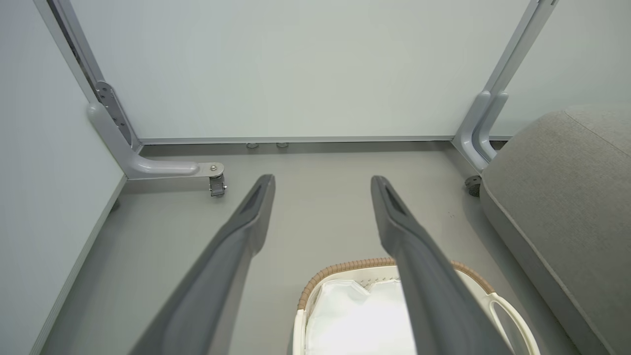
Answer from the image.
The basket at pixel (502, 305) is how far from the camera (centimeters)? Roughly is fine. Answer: approximately 32 cm
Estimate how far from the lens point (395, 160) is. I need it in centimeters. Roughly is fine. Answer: approximately 77 cm
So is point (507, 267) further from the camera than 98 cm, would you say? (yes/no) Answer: no
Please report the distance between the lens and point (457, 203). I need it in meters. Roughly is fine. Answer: approximately 0.66 m
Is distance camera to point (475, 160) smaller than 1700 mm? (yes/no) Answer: yes
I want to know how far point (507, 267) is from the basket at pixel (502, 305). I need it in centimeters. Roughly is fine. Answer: approximately 28 cm
